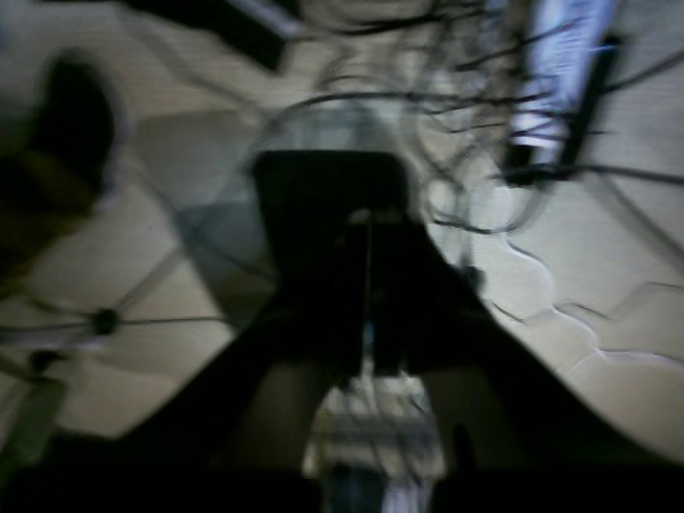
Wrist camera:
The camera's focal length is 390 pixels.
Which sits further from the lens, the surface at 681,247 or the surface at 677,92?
surface at 681,247
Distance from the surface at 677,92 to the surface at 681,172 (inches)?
1.6
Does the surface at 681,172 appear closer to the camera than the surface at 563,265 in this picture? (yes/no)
yes
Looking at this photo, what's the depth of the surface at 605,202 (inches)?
7.4
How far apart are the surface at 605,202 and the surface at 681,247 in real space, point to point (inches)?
2.2
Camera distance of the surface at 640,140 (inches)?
6.6
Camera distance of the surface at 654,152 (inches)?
6.6
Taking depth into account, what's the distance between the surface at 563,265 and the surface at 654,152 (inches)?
3.0
